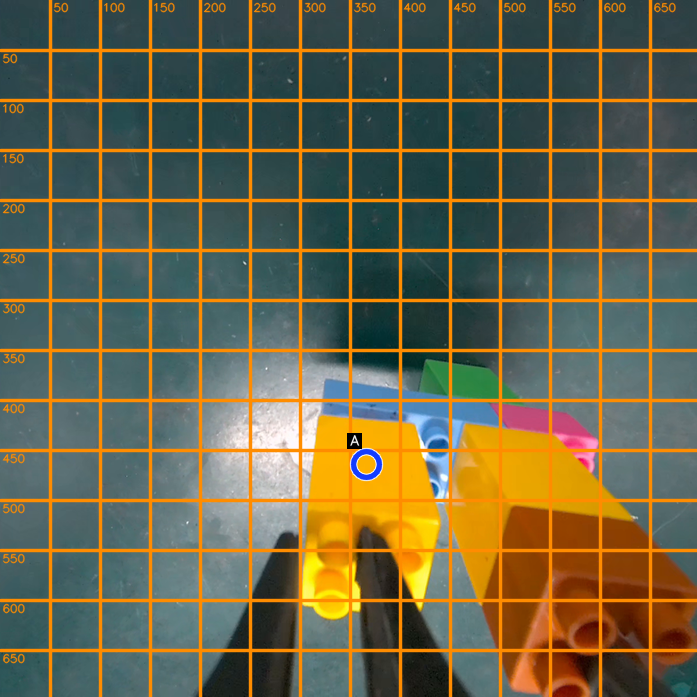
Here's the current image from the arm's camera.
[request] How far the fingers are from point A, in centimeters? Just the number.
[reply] 2.4
